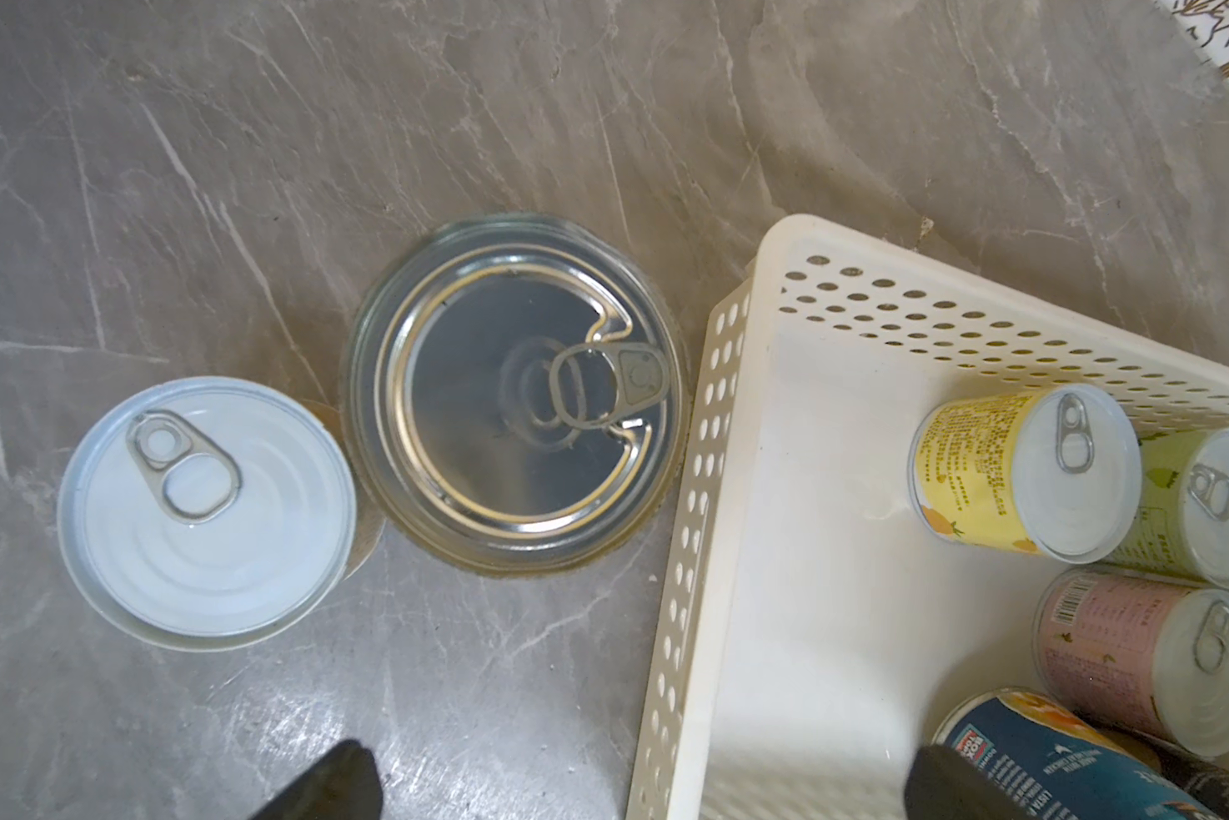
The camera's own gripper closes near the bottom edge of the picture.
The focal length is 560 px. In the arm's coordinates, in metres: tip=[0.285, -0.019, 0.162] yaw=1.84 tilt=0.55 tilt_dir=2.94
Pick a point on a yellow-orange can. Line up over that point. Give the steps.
Yellow-orange can: at (1021, 464)
Where the gripper would land: (537, 585)
Error right in the image ≈ 0.205 m
Error up in the image ≈ 0.049 m
Image right, in the arm's axes = (cos(yaw), sin(yaw)) = (cos(1.84), sin(1.84)) = (-0.266, 0.964)
Image up, in the arm's axes = (-sin(yaw), cos(yaw)) = (-0.964, -0.266)
Move = error right · image right + error up · image up = 0.205 · (-0.266, 0.964) + 0.049 · (-0.964, -0.266) = (-0.102, 0.185) m
Goal = tip + move = (0.285, -0.019) + (-0.102, 0.185) = (0.183, 0.166) m
Length of the move = √((-0.102)² + 0.185²) = 0.211 m
Lined up already (within 0.02 m)? 0.211 ≥ 0.02, so no
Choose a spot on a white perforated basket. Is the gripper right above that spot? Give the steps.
White perforated basket: at (838, 624)
Where the gripper would land: (537, 585)
Error right in the image ≈ 0.153 m
Error up in the image ≈ -0.027 m
Image right, in the arm's axes = (cos(yaw), sin(yaw)) = (cos(1.84), sin(1.84)) = (-0.266, 0.964)
Image up, in the arm's axes = (-sin(yaw), cos(yaw)) = (-0.964, -0.266)
Move = error right · image right + error up · image up = 0.153 · (-0.266, 0.964) + (-0.027) · (-0.964, -0.266) = (-0.015, 0.155) m
Goal = tip + move = (0.285, -0.019) + (-0.015, 0.155) = (0.270, 0.136) m
Length of the move = √((-0.015)² + 0.155²) = 0.156 m
Lined up (within 0.02 m)? 0.156 ≥ 0.02, so no
